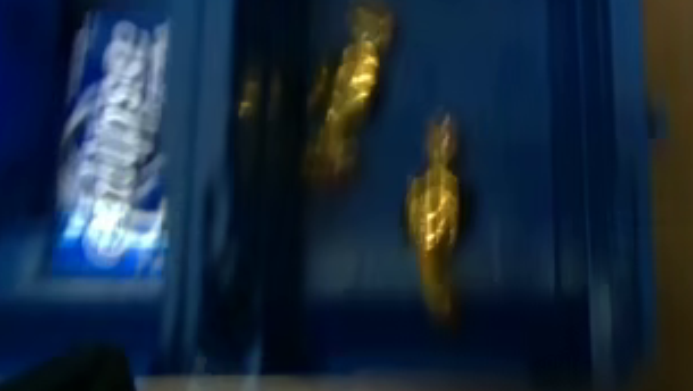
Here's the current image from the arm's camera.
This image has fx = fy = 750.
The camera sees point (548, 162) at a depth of 232 mm.
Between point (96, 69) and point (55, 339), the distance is 75 mm.
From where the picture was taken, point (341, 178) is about 239 mm away.
